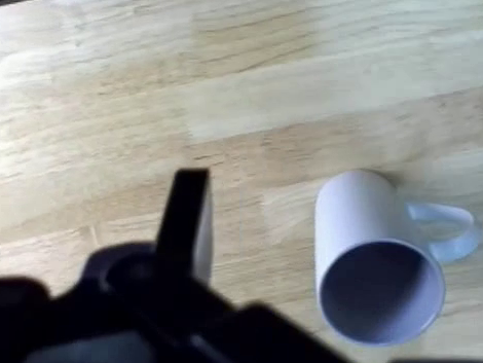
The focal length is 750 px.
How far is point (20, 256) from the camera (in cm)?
62.8
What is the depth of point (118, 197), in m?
0.61
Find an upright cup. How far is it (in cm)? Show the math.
Pixel: (364, 225)
Opposite edges: (346, 337), (405, 200)
Size in the image = √((405 - 346)² + (337 - 200)²) = 149 px
Physical size ≈ 10.6 cm
Distance = focal length × physical size / size in the image = 750 × 10.6 / 149 = 53.4 cm
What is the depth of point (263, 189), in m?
0.61
